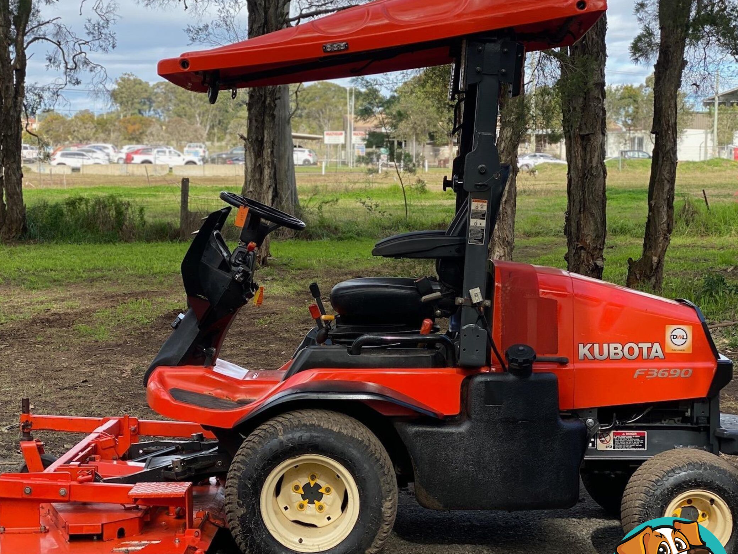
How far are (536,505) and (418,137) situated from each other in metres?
64.9

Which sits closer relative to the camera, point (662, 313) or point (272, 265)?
point (662, 313)

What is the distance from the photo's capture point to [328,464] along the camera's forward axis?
4553 millimetres

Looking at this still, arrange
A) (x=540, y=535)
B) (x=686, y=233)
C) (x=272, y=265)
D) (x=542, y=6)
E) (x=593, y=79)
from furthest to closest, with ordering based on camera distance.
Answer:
(x=686, y=233)
(x=272, y=265)
(x=593, y=79)
(x=540, y=535)
(x=542, y=6)

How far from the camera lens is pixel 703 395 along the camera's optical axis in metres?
4.87

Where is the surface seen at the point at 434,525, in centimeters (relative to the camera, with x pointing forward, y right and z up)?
(545, 35, -131)

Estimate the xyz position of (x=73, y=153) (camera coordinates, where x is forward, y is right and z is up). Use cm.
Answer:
(7352, -2119, 885)

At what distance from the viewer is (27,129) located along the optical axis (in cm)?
2460

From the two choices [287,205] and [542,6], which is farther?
[287,205]

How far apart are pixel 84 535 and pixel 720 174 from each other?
54.3 meters

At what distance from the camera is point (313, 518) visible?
15.1ft

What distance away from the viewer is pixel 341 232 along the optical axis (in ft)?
77.9

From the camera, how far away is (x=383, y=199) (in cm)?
3637

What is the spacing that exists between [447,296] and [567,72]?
29.0 ft

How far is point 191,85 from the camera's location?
498cm

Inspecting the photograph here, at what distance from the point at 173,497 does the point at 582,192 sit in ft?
34.9

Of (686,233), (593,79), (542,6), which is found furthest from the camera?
(686,233)

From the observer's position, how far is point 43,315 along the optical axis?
12.5 metres

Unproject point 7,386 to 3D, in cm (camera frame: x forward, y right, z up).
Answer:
(876, -310, -94)

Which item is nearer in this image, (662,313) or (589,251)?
(662,313)

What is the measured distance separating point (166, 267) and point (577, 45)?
7597 mm

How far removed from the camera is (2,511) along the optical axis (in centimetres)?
455

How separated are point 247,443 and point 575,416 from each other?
5.13 ft
